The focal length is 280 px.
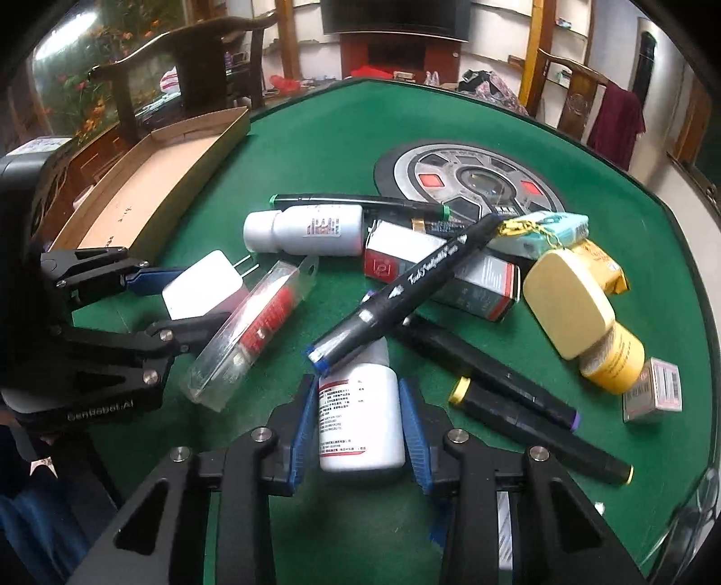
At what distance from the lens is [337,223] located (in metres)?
0.164

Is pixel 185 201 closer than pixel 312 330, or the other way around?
pixel 312 330

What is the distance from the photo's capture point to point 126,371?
0.261 feet

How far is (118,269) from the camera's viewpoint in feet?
0.405

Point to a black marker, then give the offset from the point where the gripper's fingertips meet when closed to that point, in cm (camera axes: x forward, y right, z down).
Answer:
[406,288], offset (-0.9, 2.1, -4.6)

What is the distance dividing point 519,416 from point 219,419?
0.520ft

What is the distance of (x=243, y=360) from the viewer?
13.1 centimetres

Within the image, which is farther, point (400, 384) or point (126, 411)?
point (400, 384)

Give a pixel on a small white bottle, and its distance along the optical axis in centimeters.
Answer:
(361, 419), 10.1 centimeters

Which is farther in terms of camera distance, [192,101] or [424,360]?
[192,101]

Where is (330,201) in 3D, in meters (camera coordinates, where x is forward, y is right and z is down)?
(0.200, -0.018, -0.084)

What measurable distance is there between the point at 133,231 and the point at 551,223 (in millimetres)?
384

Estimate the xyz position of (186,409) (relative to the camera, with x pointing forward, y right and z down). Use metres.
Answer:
(0.134, -0.099, 0.058)

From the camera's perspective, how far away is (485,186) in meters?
0.238

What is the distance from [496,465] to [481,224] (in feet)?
0.428

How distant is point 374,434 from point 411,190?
0.210 meters

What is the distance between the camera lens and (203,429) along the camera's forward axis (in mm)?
128

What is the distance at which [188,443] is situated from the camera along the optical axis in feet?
0.404

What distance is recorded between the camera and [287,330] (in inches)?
6.32
